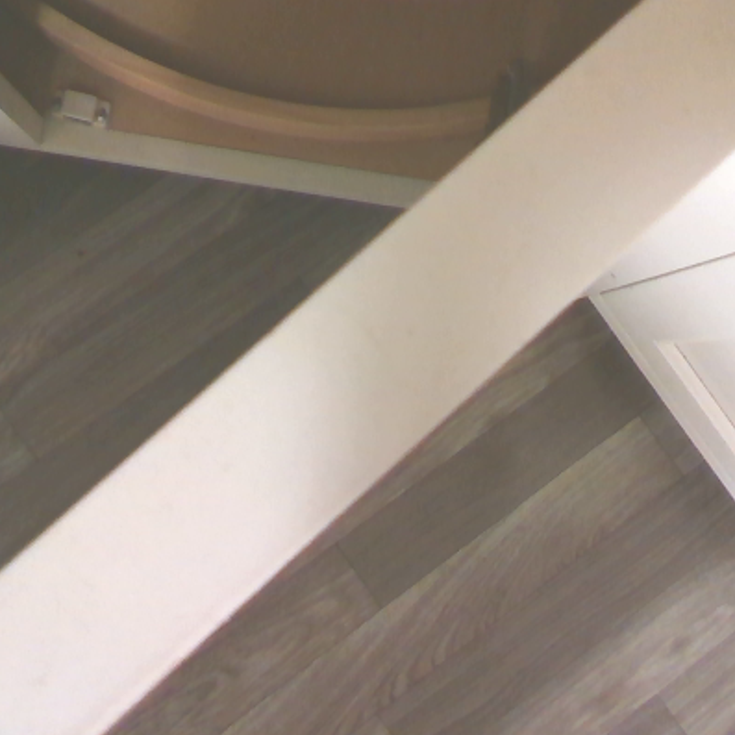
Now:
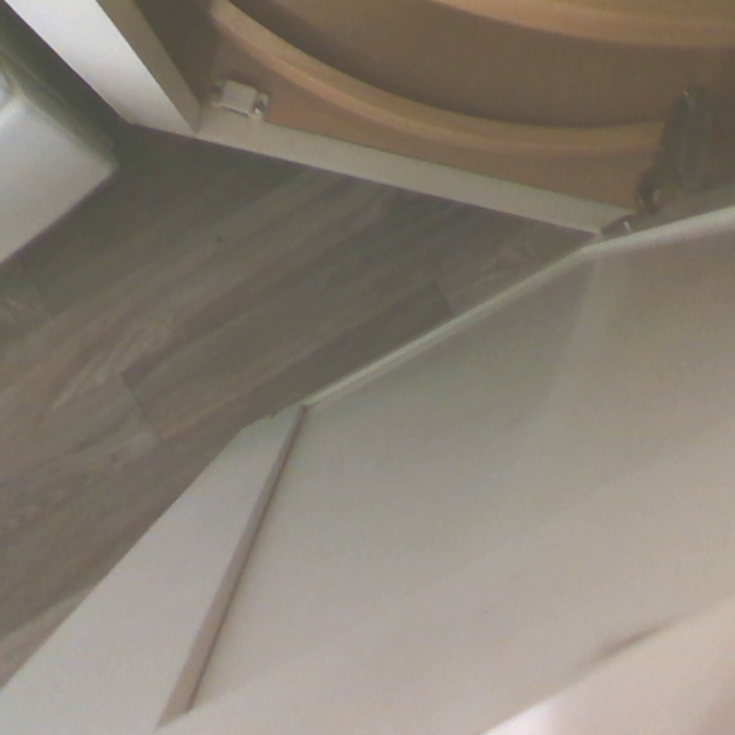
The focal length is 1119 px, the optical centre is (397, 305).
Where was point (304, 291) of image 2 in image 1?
[170, 297]
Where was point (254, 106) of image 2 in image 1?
[96, 114]
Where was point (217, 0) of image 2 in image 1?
[44, 10]
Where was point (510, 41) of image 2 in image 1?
[338, 31]
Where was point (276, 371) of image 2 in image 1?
[149, 378]
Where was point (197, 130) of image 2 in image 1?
[40, 142]
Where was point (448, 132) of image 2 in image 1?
[285, 121]
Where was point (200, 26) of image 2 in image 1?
[35, 39]
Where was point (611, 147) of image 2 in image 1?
[444, 125]
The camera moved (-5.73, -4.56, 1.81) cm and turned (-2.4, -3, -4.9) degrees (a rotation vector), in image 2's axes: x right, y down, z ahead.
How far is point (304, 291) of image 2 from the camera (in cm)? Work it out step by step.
Match in image 1: (170, 297)
Lens distortion: small
Corrected for the turn = (170, 297) rotated by (2.4, 3, 4.9) degrees = (234, 234)
Disparity in x = 234 − 304 = -70 px
Pixels from centre = 234 − 397 = -163 px
Depth = (focal length × move right − pixels from centre × move ahead) ÷ disparity = (1119 × (-5.73) − (-163) × 1.81) ÷ (-70) = (-6411.87 − (-295.03)) ÷ (-70) = -6116.84 ÷ (-70) = 87.4 cm
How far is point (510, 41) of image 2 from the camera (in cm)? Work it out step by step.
Match in image 1: (338, 31)
Lens distortion: small
Corrected for the turn = (338, 31) rotated by (2.4, 3, 4.9) degrees = (422, -21)
Disparity in x = 422 − 510 = -88 px
Pixels from centre = 422 − 397 = 25 px
Depth = (focal length × move right − pixels from centre × move ahead) ÷ disparity = (1119 × (-5.73) − 25 × 1.81) ÷ (-88) = (-6411.87 − 45.25) ÷ (-88) = -6457.12 ÷ (-88) = 73.4 cm
